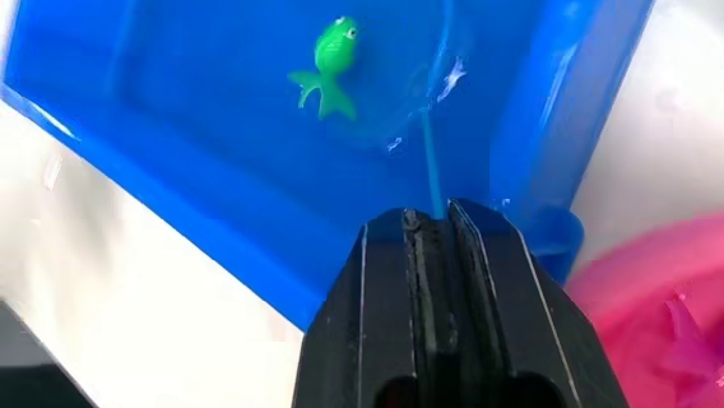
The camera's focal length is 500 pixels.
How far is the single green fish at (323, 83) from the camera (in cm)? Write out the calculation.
True span ≈ 3.2 cm
Endpoints: (322, 118), (325, 29)
Span in pixels = √((325 − 322)² + (118 − 29)²) = 89 px
Depth = focal length × true span ÷ span in pixels = 500 × 3.2 ÷ 89 = 18.0 cm
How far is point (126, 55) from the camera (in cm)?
25.3
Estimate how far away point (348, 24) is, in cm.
17.6
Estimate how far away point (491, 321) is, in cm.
6.2
